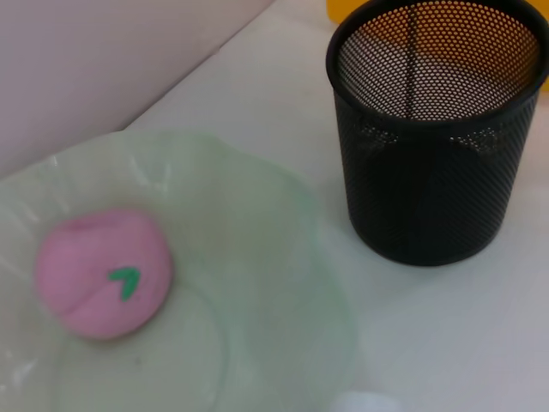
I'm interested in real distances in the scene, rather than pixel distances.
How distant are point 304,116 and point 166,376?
7.10 inches

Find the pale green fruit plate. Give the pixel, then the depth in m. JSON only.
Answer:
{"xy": [258, 257], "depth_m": 0.283}

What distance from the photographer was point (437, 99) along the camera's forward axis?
0.264 metres

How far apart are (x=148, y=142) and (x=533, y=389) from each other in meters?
0.220

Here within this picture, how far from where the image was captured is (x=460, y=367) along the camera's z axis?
23.3 cm

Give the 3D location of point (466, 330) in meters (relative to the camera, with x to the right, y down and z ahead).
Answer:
(0.091, 0.056, 0.242)

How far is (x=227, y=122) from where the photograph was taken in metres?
0.352

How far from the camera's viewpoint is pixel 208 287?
280 millimetres

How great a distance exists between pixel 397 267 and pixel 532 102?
106mm

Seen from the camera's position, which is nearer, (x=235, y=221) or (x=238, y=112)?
(x=235, y=221)

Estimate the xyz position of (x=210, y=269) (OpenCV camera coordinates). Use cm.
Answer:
(-3.2, 3.4, 28.5)

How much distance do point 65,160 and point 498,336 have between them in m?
0.240

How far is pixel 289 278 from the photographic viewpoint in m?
0.274

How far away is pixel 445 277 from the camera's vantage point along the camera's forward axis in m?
0.259

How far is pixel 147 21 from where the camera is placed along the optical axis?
34.0 centimetres

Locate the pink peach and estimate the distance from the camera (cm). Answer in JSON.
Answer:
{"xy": [103, 273], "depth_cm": 24.6}

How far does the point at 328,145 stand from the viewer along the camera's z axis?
322 millimetres

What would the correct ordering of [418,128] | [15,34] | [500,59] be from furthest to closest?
[15,34]
[500,59]
[418,128]

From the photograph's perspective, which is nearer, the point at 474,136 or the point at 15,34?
the point at 474,136
